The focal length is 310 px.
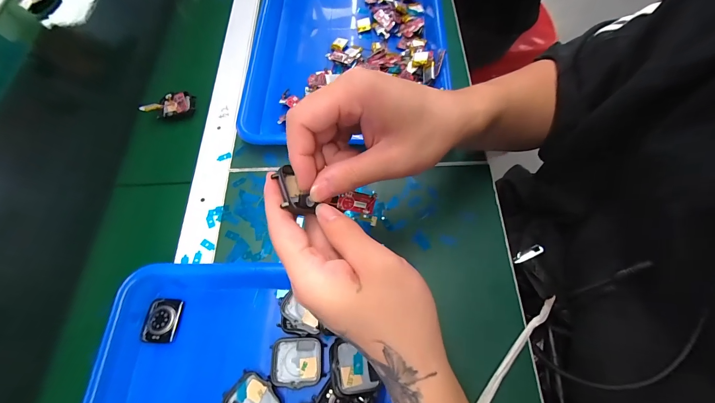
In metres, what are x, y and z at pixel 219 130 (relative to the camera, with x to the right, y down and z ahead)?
(-0.171, -0.088, 0.380)

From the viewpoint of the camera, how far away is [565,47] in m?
0.297

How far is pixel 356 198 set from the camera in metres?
0.220

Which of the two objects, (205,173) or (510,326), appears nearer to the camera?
(510,326)

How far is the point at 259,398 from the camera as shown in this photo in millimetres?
259

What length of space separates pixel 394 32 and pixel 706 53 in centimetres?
32.0

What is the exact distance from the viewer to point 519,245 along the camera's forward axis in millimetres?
393

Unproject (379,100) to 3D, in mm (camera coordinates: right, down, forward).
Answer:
(13, -59, 181)

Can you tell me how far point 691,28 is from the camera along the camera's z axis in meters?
0.205

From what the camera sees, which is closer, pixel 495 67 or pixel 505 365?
pixel 505 365

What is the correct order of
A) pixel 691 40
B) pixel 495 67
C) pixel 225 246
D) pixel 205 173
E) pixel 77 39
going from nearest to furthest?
pixel 691 40 < pixel 225 246 < pixel 205 173 < pixel 495 67 < pixel 77 39

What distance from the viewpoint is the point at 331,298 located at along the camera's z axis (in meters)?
0.164

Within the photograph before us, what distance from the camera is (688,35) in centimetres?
20.5

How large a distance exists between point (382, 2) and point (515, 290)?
42.3 centimetres

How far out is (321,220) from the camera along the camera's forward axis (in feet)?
0.652

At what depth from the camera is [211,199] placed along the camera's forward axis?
0.342m

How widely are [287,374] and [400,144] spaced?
0.711 feet

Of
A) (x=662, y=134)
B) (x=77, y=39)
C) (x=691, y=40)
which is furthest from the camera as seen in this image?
(x=77, y=39)

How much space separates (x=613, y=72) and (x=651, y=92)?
3.4cm

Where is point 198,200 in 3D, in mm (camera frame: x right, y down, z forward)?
(-178, -1, 342)

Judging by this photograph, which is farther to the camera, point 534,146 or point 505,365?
point 534,146

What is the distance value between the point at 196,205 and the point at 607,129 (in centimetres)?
40.8

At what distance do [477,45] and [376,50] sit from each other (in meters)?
0.446
